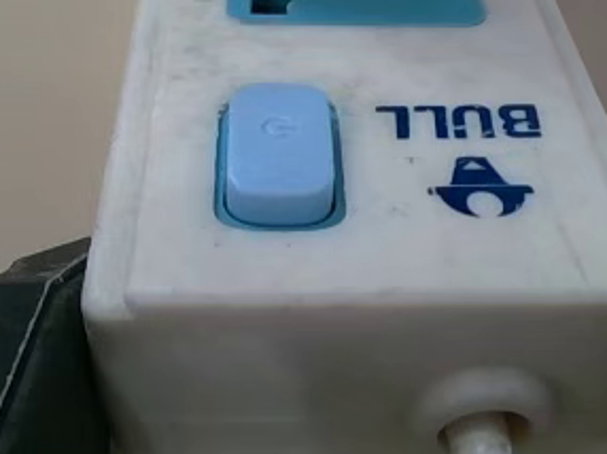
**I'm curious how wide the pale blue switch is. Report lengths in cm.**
1.0 cm.

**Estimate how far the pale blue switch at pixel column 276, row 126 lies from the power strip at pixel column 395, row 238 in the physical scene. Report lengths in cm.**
1.6 cm.

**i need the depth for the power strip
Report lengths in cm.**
7.8 cm.

